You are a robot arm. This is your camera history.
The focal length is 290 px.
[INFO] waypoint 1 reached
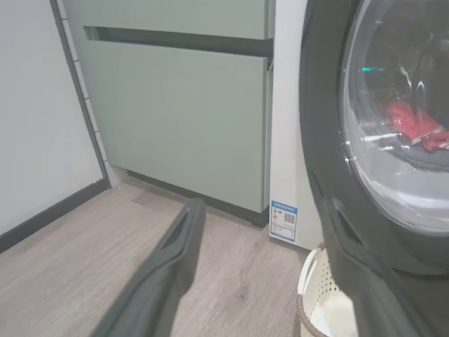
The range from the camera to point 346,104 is 19.6 inches.
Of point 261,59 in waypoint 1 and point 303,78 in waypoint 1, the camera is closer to point 303,78 in waypoint 1.
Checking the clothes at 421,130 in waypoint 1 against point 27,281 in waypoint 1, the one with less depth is the clothes at 421,130 in waypoint 1.
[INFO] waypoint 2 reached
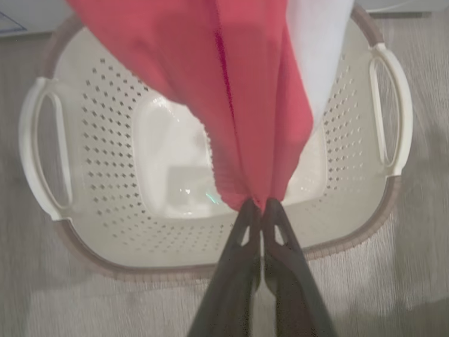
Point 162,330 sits 16.2 inches from the camera.
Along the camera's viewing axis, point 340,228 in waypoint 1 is 3.0 inches out.
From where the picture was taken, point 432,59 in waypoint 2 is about 17.3 inches away.
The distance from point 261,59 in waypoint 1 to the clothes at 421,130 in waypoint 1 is 13.2 inches.
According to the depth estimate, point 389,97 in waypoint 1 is 20.1 inches from the camera.
